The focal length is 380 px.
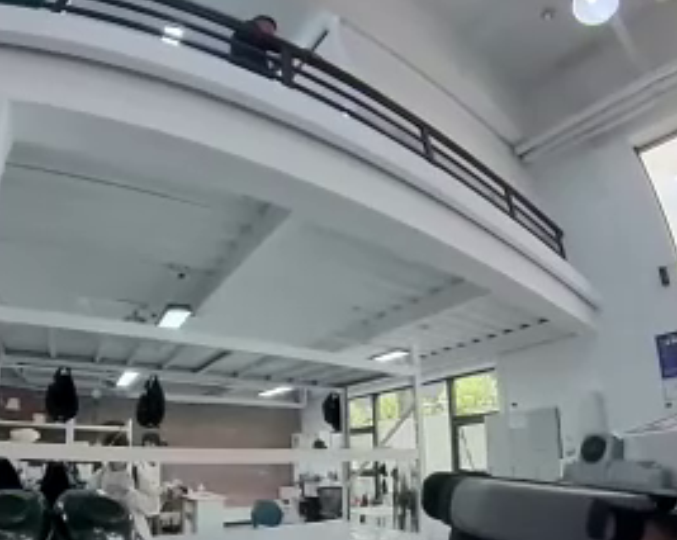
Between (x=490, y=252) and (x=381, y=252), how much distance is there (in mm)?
769

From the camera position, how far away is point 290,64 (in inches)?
95.41

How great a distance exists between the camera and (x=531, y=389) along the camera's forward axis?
14.254ft

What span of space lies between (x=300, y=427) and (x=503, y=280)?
513.3cm

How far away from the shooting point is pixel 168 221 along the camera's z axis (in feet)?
7.63

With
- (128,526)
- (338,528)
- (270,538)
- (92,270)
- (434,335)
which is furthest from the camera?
(434,335)

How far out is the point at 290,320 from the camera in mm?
4052

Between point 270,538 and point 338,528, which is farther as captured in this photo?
point 338,528

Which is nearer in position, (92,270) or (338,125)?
(338,125)

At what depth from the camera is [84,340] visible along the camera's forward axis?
1.25 metres

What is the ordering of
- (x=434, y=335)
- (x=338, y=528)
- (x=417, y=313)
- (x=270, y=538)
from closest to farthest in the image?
(x=270, y=538) → (x=338, y=528) → (x=417, y=313) → (x=434, y=335)

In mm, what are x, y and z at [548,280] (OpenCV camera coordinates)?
(1869, 20, 3392)

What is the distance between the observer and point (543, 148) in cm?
500.2

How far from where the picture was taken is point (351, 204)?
198.5 centimetres

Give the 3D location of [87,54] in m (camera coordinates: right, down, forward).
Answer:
(-0.926, -0.928, 1.314)

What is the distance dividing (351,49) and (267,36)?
1421 millimetres

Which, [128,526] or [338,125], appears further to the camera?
[338,125]

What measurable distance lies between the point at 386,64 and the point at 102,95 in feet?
10.46

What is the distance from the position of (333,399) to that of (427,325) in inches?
96.58

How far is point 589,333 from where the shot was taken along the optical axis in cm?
410.4

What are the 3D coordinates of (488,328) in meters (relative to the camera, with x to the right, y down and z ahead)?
(1.845, 0.650, 4.695)

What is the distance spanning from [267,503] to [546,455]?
3.37 metres

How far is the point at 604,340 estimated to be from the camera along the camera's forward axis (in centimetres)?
397.6
